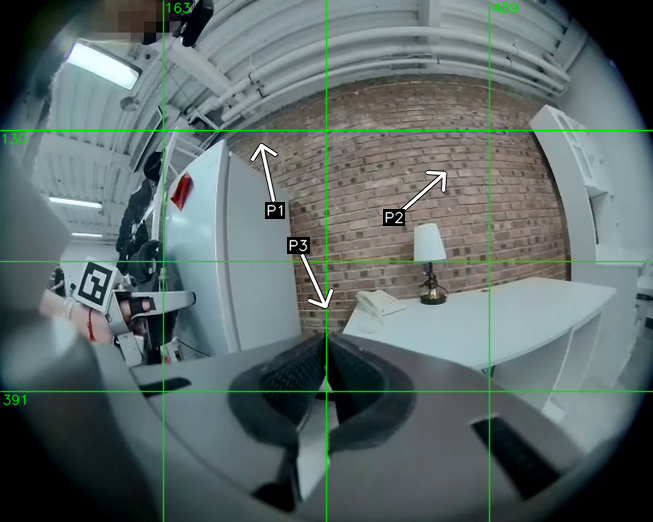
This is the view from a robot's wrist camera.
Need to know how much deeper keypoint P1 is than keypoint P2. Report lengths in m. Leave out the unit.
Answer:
0.404
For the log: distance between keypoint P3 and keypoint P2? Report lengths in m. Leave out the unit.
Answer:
1.093
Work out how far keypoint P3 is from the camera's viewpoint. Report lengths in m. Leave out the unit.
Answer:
0.940
